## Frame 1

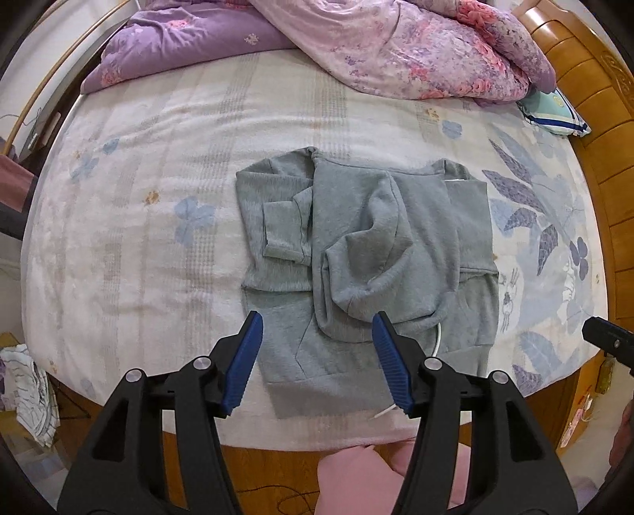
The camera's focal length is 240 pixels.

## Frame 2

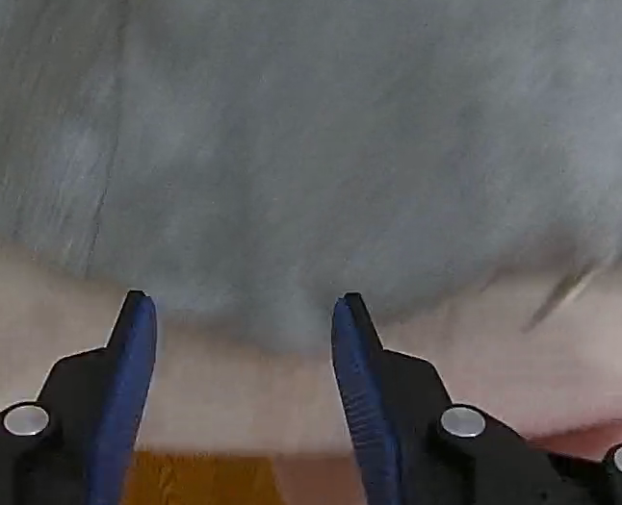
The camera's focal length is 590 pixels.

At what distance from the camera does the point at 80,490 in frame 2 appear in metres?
Looks like 0.077 metres.
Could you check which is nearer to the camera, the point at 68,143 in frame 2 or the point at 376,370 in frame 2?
the point at 376,370 in frame 2
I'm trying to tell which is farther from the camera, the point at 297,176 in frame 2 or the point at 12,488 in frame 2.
My answer is the point at 297,176 in frame 2.
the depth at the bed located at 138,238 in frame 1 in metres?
It's 0.363 metres away.
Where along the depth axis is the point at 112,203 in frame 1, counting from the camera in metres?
Depth: 0.367 metres.
